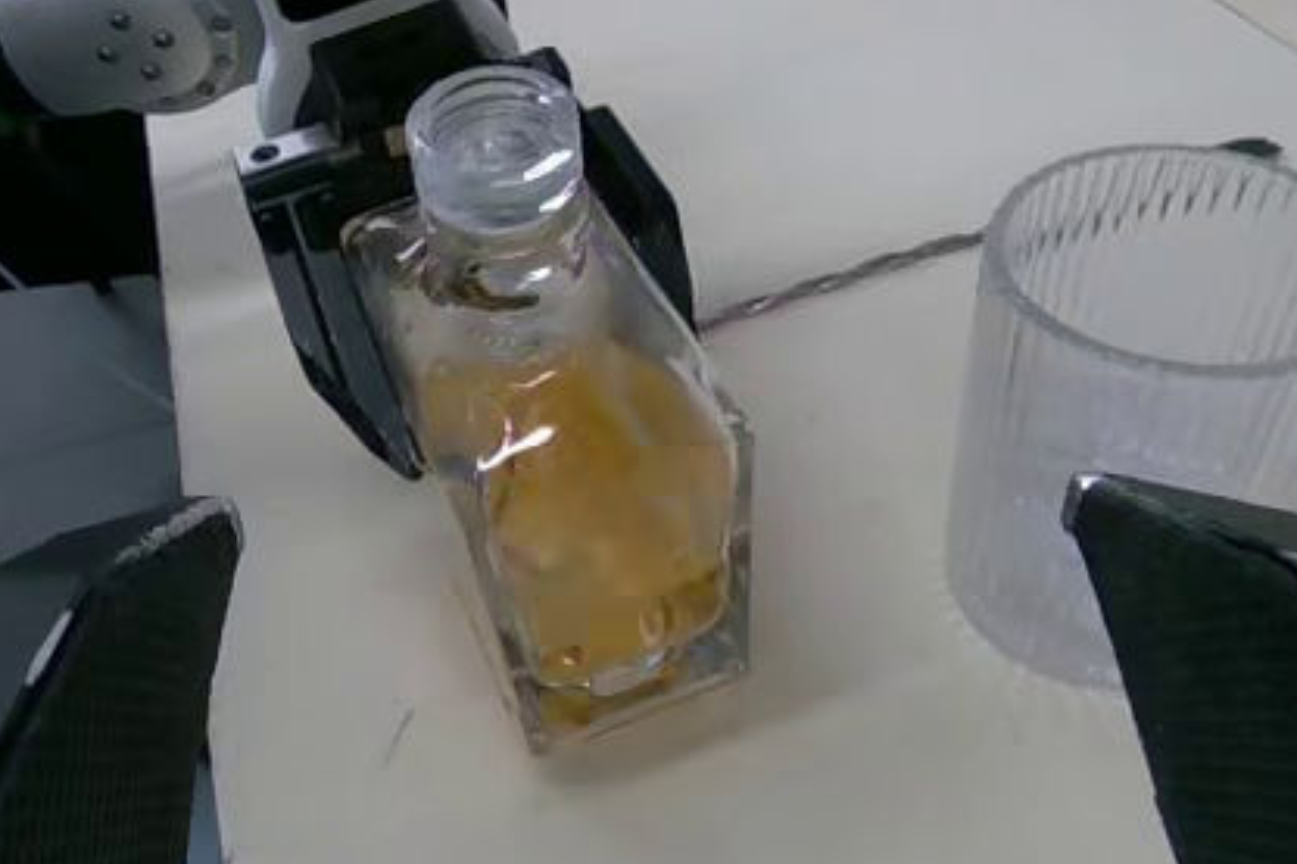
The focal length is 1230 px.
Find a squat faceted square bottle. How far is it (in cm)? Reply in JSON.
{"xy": [584, 438], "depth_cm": 21.6}
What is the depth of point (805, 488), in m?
0.311
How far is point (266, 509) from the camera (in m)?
0.327
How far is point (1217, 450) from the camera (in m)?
0.208
